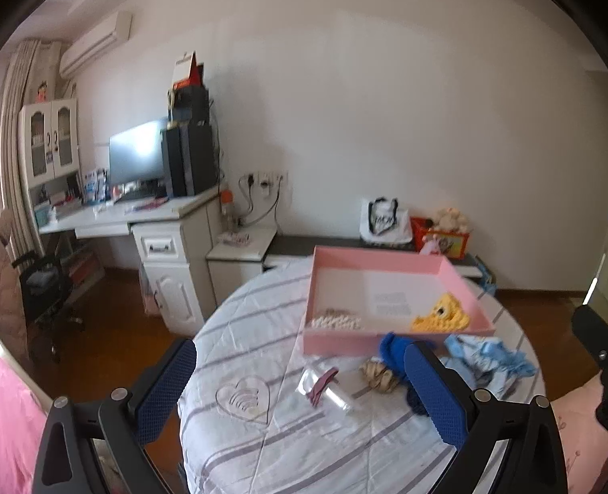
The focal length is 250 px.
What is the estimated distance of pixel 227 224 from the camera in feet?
5.25

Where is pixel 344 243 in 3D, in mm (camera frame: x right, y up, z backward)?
(240, 24, -1487)

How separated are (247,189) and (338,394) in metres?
1.57

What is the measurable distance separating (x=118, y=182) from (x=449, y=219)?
2392mm

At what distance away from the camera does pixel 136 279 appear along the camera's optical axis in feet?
6.34

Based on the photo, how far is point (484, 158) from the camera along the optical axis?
1.40m

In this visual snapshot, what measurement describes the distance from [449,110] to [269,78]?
3.896ft

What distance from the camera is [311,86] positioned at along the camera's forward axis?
1349mm

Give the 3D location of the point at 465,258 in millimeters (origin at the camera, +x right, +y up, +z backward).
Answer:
(1059, -49, -1418)

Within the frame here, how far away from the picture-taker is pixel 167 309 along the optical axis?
1377 millimetres

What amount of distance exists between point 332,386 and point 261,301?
0.20 m

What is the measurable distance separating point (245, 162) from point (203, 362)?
1.50 m

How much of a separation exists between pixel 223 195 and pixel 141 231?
1.848 feet

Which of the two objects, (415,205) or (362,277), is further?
(415,205)

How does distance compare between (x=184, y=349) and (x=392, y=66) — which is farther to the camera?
(x=392, y=66)

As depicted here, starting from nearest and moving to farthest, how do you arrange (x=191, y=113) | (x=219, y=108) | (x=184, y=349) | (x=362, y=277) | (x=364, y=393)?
(x=184, y=349) → (x=364, y=393) → (x=362, y=277) → (x=191, y=113) → (x=219, y=108)

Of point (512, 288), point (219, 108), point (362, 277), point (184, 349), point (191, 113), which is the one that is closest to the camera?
point (184, 349)

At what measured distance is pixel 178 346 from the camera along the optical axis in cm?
8.4

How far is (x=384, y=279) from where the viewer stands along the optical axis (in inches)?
18.74

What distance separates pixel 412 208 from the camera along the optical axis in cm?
161.4

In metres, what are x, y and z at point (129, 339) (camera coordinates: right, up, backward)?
(-1.158, -0.582, -1.288)

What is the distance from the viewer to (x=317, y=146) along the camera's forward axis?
150.6 centimetres

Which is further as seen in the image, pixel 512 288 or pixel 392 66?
pixel 512 288
